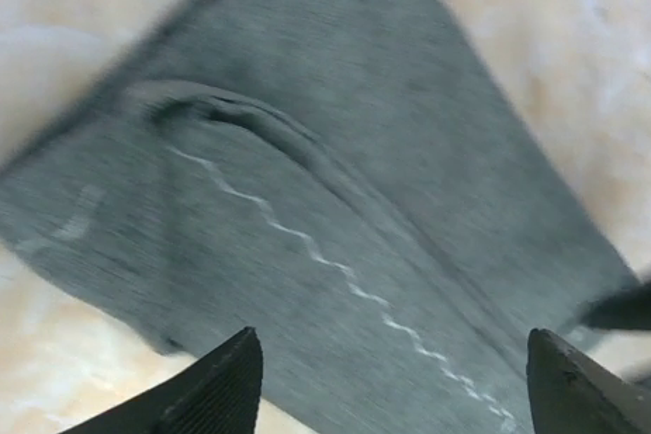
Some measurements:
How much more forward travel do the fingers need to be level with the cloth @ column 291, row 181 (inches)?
Looks like 4 in.
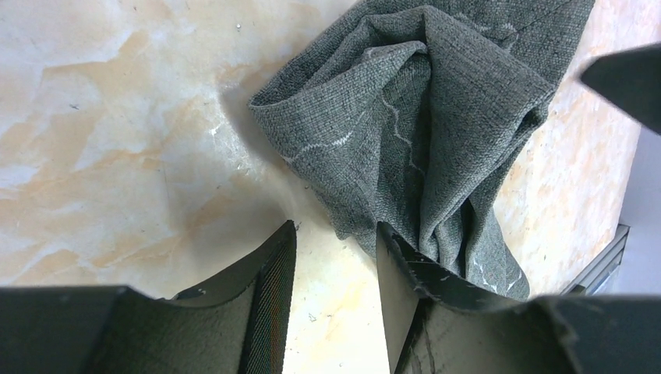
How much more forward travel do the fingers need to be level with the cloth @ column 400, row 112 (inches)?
Looks like 1 in.
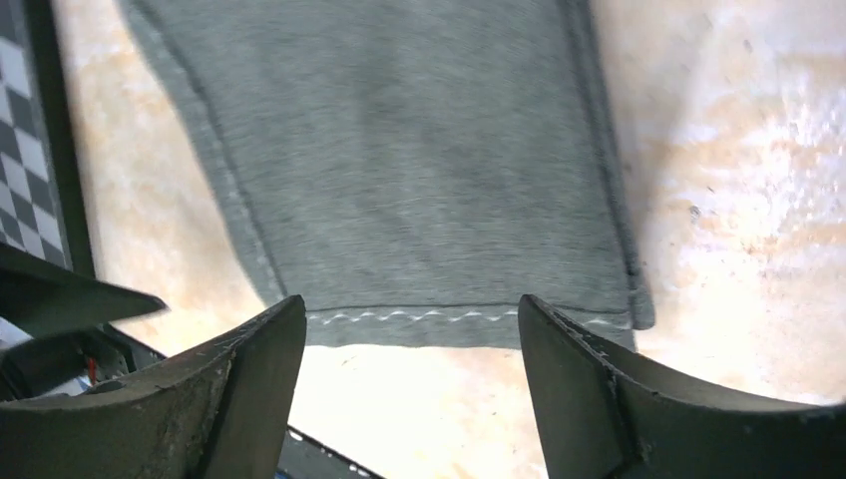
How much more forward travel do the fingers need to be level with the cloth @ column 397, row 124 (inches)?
Looks like 4 in.
